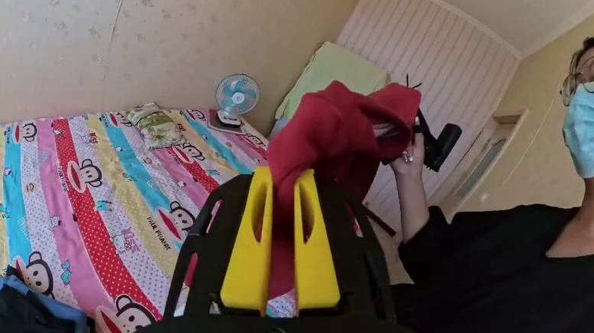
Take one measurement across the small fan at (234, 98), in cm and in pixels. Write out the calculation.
Actual size ≈ 33.9 cm
Endpoints: (217, 85), (250, 110)
Size in pixels = √((250 - 217)² + (110 - 85)²) = 41 px
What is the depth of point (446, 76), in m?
2.14
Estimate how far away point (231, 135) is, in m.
1.71
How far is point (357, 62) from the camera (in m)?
2.32
